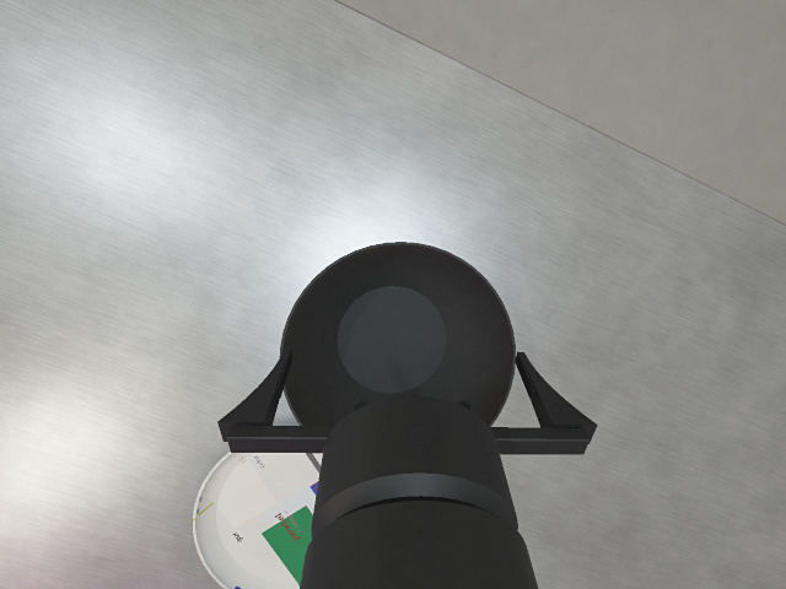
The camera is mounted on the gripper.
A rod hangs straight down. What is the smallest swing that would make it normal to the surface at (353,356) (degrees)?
0°.
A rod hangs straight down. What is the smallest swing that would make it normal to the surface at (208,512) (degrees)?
31°.
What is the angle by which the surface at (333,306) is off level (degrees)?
50°.
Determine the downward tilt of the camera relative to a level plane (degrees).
82°.
